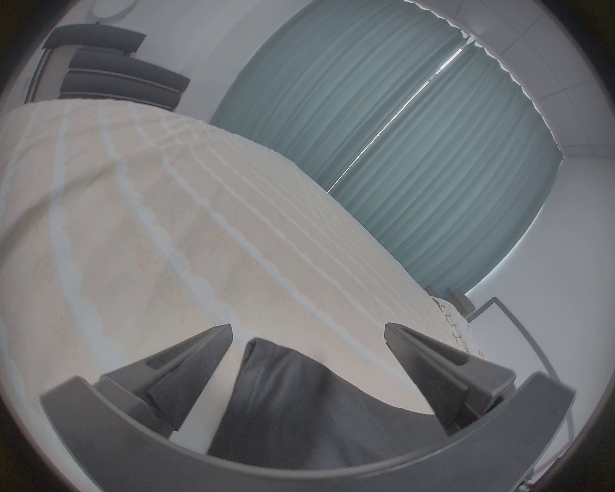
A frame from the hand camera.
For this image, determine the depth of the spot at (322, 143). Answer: 50.8 inches
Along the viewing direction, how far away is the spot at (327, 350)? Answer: 5.8 inches
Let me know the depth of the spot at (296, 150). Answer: 53.9 inches
